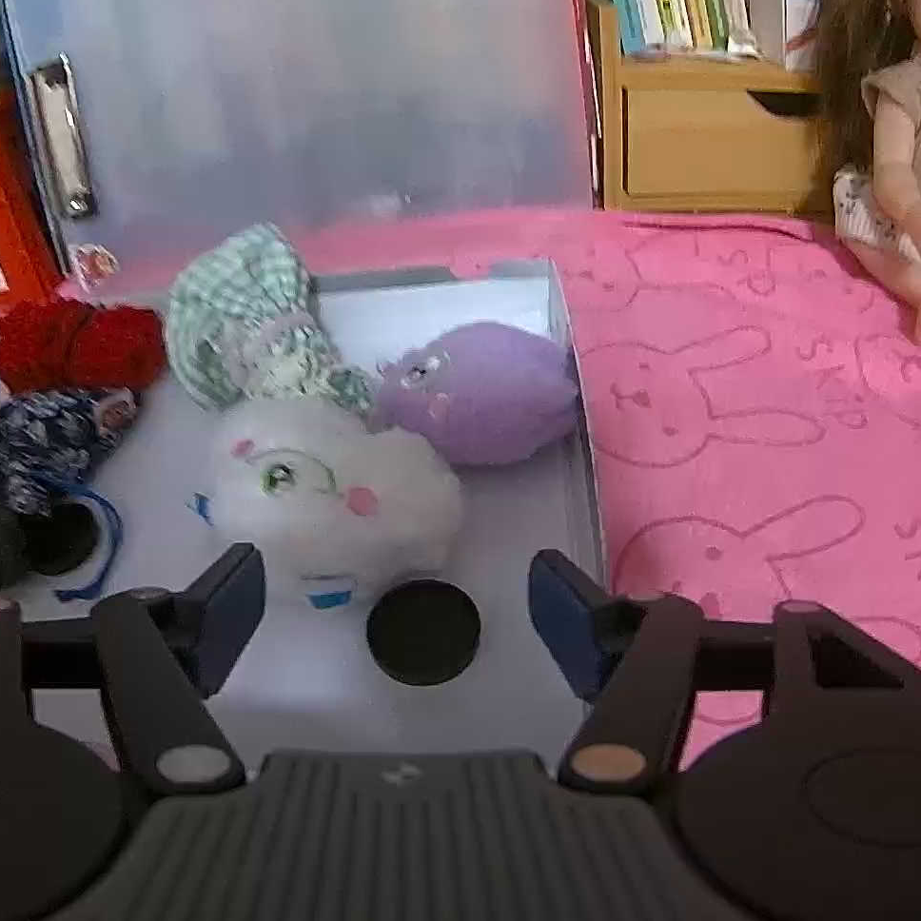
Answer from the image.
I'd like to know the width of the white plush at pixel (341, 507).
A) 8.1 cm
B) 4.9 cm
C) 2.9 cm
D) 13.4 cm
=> A
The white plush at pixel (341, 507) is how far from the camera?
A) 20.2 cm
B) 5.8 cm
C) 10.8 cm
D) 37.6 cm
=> A
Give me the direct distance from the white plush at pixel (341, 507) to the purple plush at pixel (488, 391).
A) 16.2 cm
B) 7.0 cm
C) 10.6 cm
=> B
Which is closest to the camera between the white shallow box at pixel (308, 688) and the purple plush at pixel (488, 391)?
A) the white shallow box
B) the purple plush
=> A
